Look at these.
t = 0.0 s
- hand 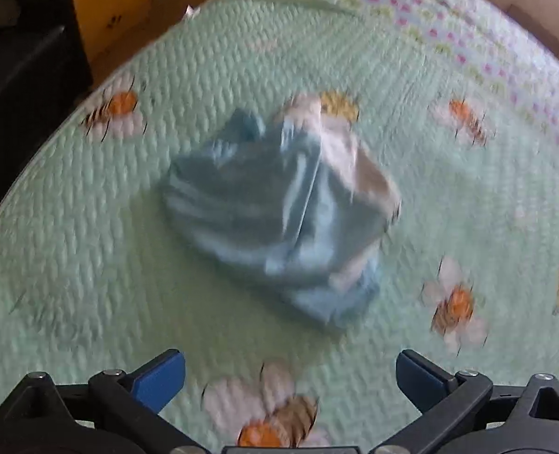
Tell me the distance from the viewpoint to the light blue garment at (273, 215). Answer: About 39.7 cm.
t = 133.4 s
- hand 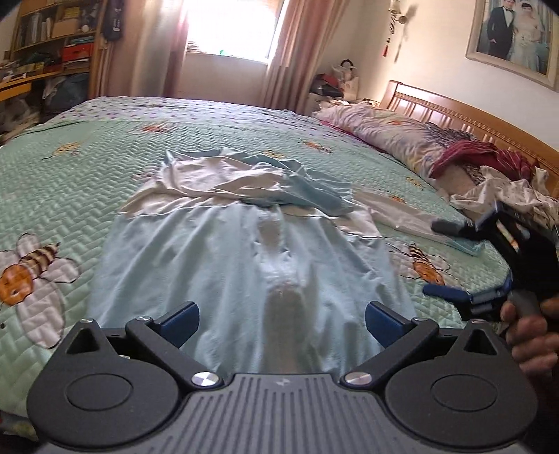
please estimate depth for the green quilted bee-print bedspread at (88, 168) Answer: About 40.9 cm.
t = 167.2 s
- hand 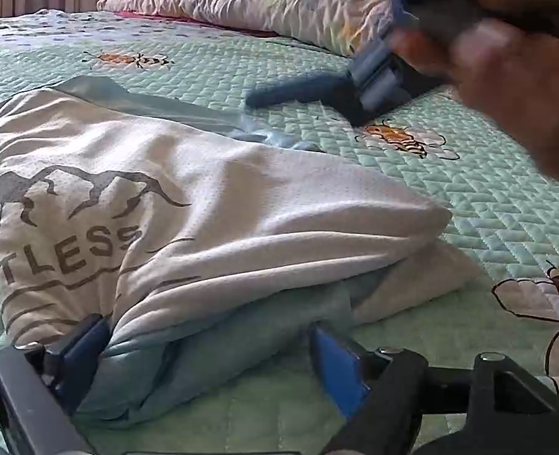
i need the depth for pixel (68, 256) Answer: About 14.6 cm.
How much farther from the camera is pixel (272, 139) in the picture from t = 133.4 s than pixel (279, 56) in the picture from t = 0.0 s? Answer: 29.6 cm.
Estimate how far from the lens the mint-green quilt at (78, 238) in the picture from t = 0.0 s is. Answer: About 38.0 cm.
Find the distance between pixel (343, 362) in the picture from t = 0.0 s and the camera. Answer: About 39.7 cm.
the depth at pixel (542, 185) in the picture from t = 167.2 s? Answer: About 40.0 cm.
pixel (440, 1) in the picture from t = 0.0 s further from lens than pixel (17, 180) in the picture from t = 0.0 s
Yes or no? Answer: Yes.
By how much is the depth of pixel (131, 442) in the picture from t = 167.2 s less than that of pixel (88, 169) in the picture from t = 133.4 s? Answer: 28.7 cm.
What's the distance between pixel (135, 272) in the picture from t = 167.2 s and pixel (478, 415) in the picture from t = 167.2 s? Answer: About 11.0 cm.
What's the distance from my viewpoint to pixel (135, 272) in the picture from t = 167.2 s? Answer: About 14.3 cm.
